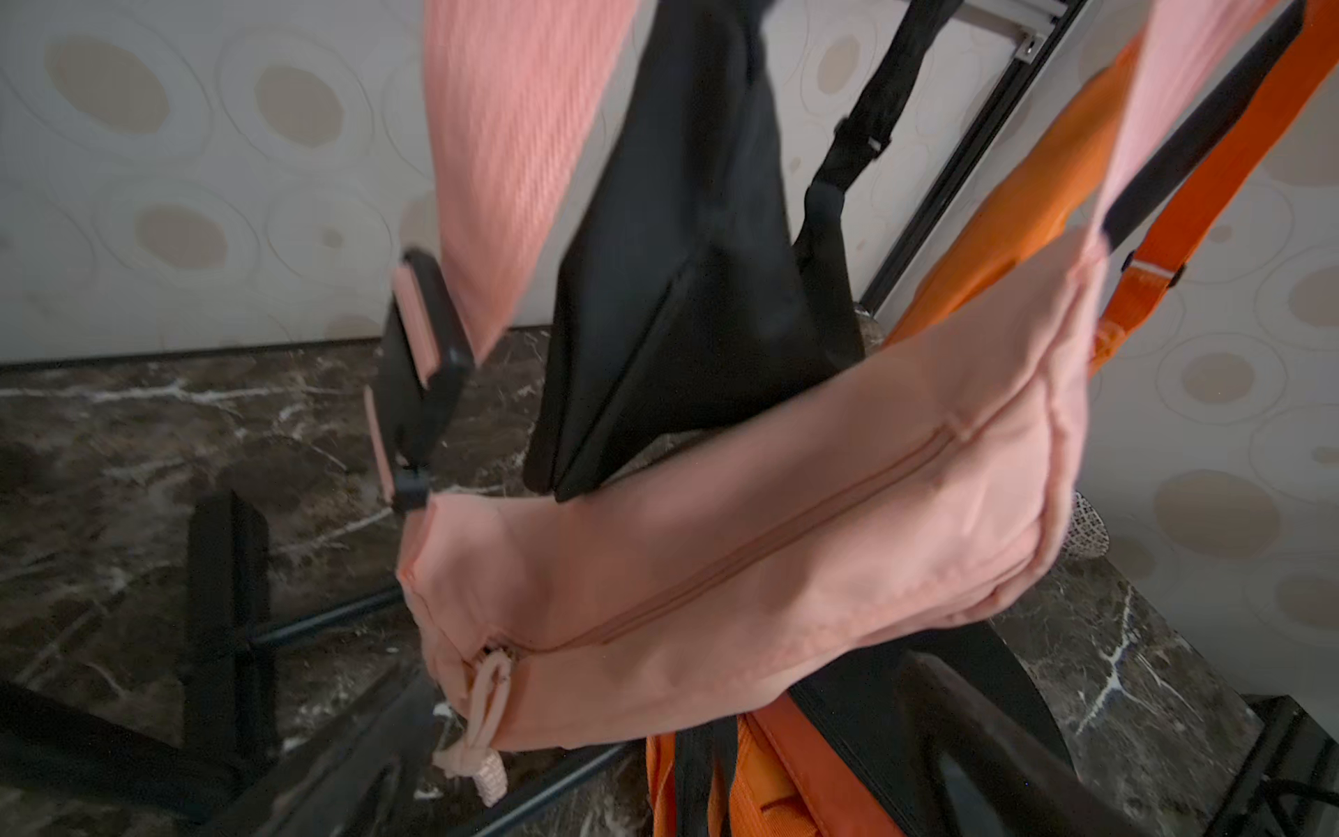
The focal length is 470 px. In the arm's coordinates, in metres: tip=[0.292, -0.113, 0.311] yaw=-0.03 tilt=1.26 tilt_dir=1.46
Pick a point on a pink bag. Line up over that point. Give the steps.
Pink bag: at (867, 518)
Where the gripper would land: below the picture
Error right in the picture ≈ 0.054 m
Error up in the picture ≈ 0.039 m
Picture right, in the arm's axes = (cos(yaw), sin(yaw)) = (cos(-0.03), sin(-0.03)) = (1.000, -0.030)
Picture up, in the arm's axes = (-sin(yaw), cos(yaw)) = (0.030, 1.000)
Move = error right × picture right + error up × picture up = 0.054 × (1.000, -0.030) + 0.039 × (0.030, 1.000) = (0.055, 0.037) m
Goal = tip + move = (0.292, -0.113) + (0.055, 0.037) = (0.347, -0.076) m
Length of the move = √(0.055² + 0.037²) = 0.066 m
Lined up to begin with (within 0.02 m)? 0.066 ≥ 0.02, so no
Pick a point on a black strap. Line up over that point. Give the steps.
Black strap: at (913, 44)
Where the gripper would land: below the picture
Error right in the picture ≈ 0.095 m
Error up in the picture ≈ 0.230 m
Picture right, in the arm's axes = (cos(yaw), sin(yaw)) = (cos(-0.03), sin(-0.03)) = (1.000, -0.030)
Picture up, in the arm's axes = (-sin(yaw), cos(yaw)) = (0.030, 1.000)
Move = error right × picture right + error up × picture up = 0.095 × (1.000, -0.030) + 0.230 × (0.030, 1.000) = (0.102, 0.227) m
Goal = tip + move = (0.292, -0.113) + (0.102, 0.227) = (0.394, 0.114) m
Length of the move = √(0.102² + 0.227²) = 0.249 m
Lined up to begin with (within 0.02 m)? 0.249 ≥ 0.02, so no
